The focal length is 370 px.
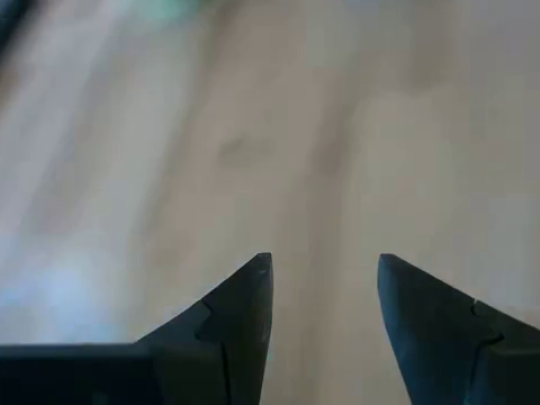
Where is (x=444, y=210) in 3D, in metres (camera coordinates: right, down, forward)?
(0.087, 0.004, 0.175)

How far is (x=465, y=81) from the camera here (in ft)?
0.657

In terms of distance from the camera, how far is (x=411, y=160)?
192mm

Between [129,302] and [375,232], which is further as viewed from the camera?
[129,302]

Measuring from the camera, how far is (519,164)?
0.564 feet

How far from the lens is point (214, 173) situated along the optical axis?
231 millimetres

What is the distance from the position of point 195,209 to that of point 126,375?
192 millimetres

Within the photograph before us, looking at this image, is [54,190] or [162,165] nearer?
[162,165]

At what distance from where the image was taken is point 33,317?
9.10 inches

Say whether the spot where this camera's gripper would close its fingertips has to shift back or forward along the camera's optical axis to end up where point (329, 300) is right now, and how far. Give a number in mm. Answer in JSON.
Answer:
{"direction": "forward", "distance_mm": 68}

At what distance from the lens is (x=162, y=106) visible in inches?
10.71

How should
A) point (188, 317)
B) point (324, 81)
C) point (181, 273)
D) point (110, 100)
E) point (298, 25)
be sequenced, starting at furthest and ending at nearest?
1. point (110, 100)
2. point (298, 25)
3. point (324, 81)
4. point (181, 273)
5. point (188, 317)

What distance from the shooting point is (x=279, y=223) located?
202mm

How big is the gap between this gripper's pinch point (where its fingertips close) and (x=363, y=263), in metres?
0.076

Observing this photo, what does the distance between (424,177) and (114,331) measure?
0.190 meters

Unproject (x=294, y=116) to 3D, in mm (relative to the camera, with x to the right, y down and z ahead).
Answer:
(16, -54, 230)

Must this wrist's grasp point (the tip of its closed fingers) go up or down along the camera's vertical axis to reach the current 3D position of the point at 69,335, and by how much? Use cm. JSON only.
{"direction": "down", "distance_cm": 5.7}

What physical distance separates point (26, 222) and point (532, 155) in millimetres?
320

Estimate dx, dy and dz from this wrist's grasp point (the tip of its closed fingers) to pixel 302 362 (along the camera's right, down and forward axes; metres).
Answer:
(-0.002, 0.055, 0.060)

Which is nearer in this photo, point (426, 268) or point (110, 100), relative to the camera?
point (426, 268)

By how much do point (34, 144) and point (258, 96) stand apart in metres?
0.190

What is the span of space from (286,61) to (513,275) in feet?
0.619

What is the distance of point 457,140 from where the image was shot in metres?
0.188

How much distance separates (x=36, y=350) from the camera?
0.036 meters

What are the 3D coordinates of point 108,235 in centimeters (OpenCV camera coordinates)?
(-10.3, 2.1, 23.9)

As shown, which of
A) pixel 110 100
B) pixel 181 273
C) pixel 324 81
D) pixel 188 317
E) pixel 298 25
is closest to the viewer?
pixel 188 317

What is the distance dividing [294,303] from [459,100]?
14.3 centimetres
